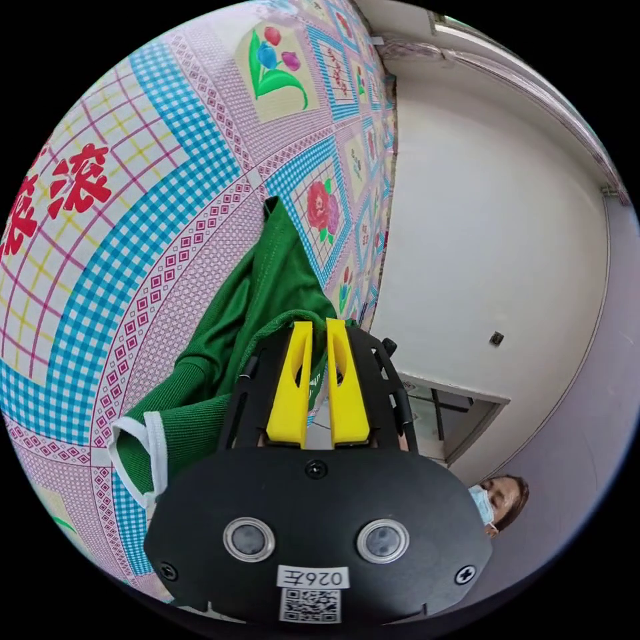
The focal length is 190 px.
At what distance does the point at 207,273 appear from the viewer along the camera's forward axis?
0.554ft

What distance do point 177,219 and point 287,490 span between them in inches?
7.96

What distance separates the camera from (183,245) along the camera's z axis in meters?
0.135

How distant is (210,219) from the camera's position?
153mm

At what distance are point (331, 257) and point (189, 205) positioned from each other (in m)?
0.407

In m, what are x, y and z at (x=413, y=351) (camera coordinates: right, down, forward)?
(0.860, 0.244, 1.635)

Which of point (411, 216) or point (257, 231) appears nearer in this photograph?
point (257, 231)

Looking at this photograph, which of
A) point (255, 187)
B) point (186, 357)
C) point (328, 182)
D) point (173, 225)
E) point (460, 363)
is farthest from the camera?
point (460, 363)

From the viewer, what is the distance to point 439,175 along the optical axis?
3.388ft

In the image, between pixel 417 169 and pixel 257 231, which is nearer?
pixel 257 231

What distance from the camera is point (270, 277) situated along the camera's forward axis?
214 millimetres

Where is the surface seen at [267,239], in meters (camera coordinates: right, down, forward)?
(-0.069, -0.107, 0.213)

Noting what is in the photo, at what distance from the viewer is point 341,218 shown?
20.00 inches

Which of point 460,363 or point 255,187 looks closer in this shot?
point 255,187

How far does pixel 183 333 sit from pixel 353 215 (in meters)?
0.659

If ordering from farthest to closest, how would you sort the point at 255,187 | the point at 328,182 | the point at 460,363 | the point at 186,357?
1. the point at 460,363
2. the point at 328,182
3. the point at 255,187
4. the point at 186,357

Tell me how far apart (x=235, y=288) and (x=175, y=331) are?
0.081 meters

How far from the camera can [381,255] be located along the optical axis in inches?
57.72

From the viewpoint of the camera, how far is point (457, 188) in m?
1.003

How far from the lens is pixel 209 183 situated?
13.5 cm

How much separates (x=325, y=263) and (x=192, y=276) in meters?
0.366

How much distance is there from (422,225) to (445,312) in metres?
0.749

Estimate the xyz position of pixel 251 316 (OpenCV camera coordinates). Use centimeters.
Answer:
(-8.0, -1.0, 20.1)
